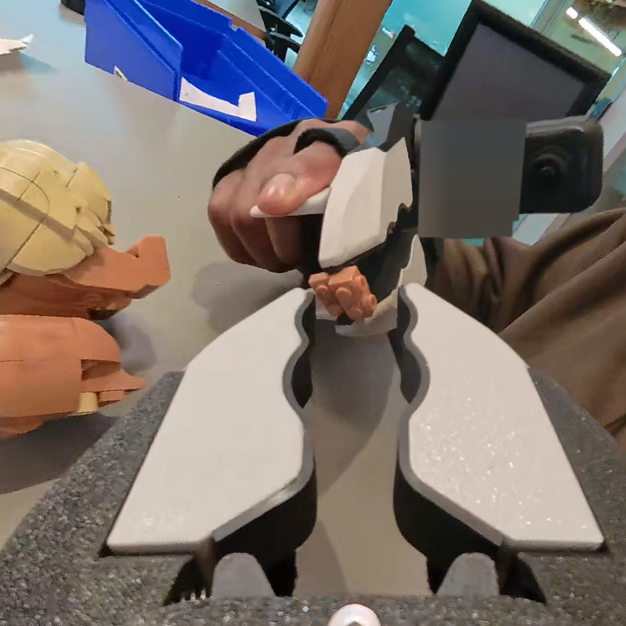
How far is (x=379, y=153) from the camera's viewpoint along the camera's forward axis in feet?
0.533

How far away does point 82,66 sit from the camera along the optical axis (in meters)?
0.463

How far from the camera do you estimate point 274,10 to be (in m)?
3.974

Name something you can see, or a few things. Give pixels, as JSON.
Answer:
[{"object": "blue bin", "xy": [181, 60]}]

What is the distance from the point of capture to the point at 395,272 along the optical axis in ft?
0.576

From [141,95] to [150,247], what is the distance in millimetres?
344

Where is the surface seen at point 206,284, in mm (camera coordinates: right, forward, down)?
(-61, 286, -17)

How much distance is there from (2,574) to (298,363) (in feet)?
0.185

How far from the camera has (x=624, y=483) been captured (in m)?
0.065

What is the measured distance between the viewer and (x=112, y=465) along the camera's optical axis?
0.253 feet

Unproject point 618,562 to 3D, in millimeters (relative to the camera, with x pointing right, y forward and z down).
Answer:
(41, 55, 33)

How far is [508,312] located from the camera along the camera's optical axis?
39.4 centimetres

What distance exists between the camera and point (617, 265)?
0.962ft
